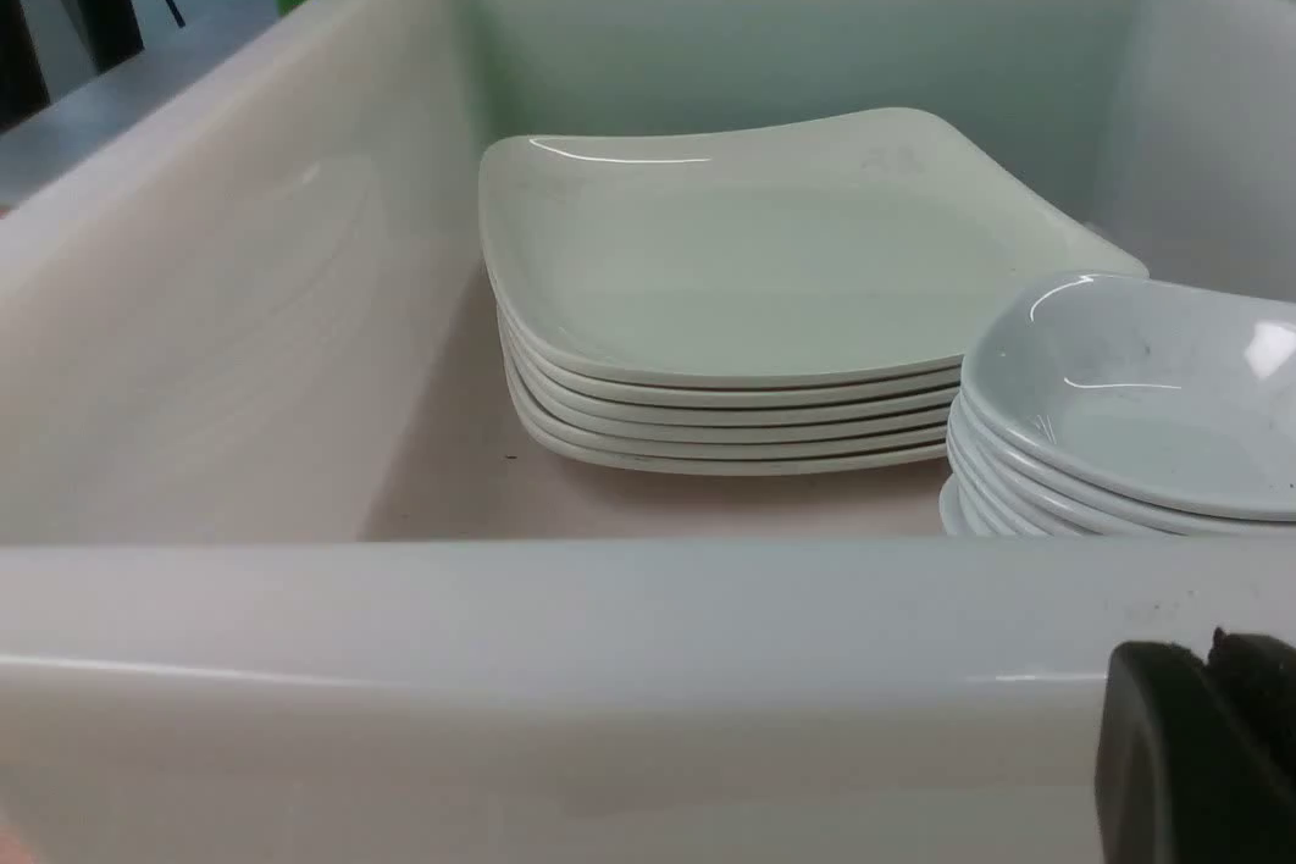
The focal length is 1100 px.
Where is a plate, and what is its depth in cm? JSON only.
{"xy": [795, 255], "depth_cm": 47.2}
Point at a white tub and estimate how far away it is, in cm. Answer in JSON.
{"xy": [540, 697], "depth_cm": 13.6}
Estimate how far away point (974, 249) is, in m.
0.469
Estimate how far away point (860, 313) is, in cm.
42.7
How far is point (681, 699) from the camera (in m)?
0.136
